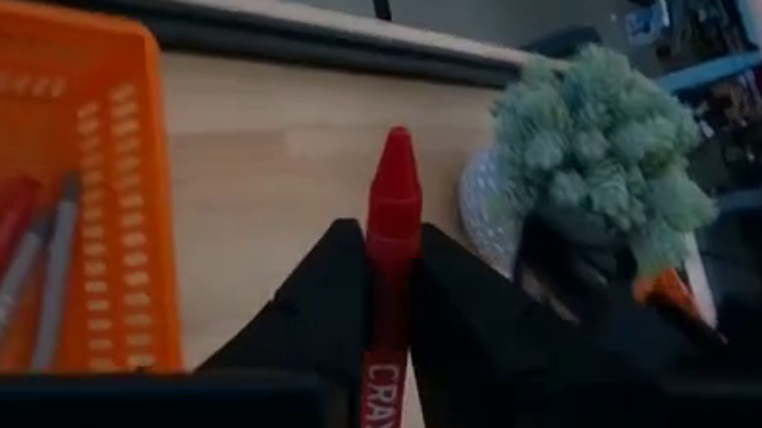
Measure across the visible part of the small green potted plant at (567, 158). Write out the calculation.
True size: about 11.9 cm
Edge pixels: (476, 155), (685, 164)
Apparent size = sqrt((685 - 476)^2 + (164 - 155)^2) = 209 px
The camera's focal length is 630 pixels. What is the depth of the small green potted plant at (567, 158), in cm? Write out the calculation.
Depth = focal length * true size / apparent size = 630 * 11.9 / 209 = 35.9 cm
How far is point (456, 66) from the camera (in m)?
0.46
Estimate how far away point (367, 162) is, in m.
0.38
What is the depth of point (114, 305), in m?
0.23
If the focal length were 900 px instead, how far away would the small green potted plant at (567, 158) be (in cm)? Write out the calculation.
Depth = focal length * true size / apparent size = 900 * 11.9 / 209 = 51.2 cm
